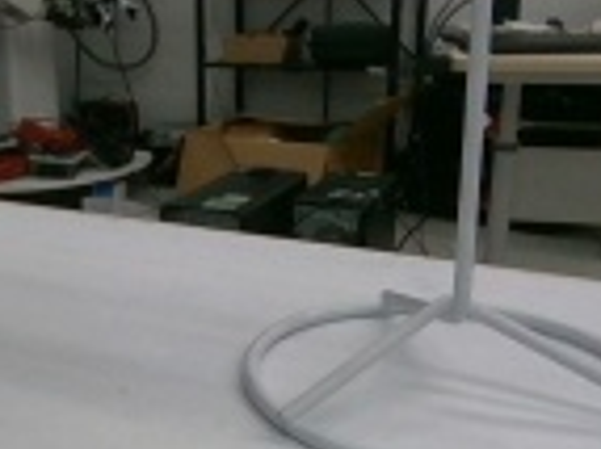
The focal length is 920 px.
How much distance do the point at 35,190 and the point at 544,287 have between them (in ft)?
7.873

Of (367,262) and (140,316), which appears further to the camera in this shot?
(367,262)

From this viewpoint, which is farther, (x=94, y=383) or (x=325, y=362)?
(x=325, y=362)

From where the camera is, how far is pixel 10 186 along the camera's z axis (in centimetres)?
263.3

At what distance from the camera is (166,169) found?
3.158 metres

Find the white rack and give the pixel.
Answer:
(464,211)

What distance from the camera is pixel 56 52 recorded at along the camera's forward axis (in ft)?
11.406

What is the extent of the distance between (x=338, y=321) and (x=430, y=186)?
236.0 centimetres

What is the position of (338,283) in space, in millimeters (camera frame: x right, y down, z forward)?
(15, 27, 415)

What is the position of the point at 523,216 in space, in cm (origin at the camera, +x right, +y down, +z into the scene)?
(42.5, -1.2, 189.5)

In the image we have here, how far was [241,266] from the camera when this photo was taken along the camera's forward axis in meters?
0.435

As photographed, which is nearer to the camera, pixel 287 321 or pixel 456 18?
pixel 287 321

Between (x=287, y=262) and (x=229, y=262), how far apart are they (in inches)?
1.10

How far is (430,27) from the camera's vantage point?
130.04 inches

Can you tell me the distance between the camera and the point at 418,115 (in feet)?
9.030

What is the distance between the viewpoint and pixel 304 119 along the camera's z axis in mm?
3445

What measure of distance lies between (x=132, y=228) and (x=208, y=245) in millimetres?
56

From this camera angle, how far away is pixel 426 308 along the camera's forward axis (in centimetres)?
35.4
